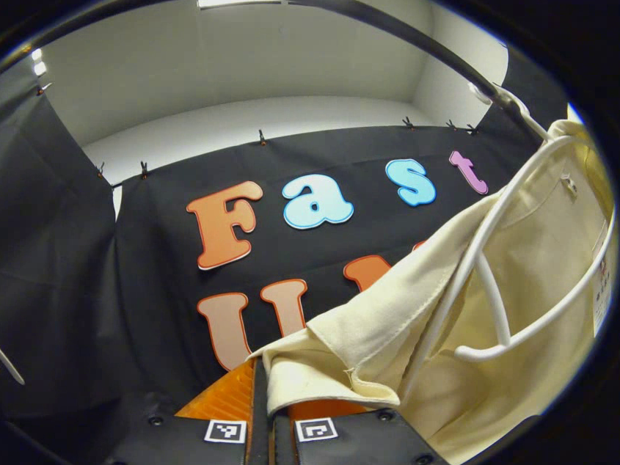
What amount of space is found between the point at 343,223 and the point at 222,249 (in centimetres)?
38.9

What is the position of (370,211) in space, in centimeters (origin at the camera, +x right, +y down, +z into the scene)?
(20.1, -7.9, 75.1)

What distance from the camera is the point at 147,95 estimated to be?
3.951 feet

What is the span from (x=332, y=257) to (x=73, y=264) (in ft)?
2.60

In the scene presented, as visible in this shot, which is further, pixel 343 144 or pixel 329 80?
pixel 329 80

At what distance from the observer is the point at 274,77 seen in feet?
5.18

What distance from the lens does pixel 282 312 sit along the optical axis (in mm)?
587

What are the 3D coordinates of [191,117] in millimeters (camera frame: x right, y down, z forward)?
(-873, -1064, 1483)

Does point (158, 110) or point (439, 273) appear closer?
point (439, 273)

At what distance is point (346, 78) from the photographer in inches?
69.76

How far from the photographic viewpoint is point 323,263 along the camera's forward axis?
0.66 metres

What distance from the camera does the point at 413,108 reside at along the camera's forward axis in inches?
79.65

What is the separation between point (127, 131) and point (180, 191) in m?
1.40

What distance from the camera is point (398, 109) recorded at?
1.95 m

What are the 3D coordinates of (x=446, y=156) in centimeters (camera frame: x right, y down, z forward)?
(63.6, -39.3, 88.9)

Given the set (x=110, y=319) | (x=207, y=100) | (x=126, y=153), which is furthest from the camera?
(x=207, y=100)

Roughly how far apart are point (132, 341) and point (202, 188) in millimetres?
680

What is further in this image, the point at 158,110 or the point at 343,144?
the point at 158,110

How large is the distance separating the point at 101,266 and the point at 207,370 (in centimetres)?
54.5

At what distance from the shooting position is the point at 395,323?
0.392 feet

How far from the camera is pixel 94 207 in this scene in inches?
23.88

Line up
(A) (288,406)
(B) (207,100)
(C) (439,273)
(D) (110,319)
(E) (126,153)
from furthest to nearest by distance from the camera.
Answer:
(B) (207,100) > (E) (126,153) > (D) (110,319) > (C) (439,273) > (A) (288,406)

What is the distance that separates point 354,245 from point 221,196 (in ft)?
1.61
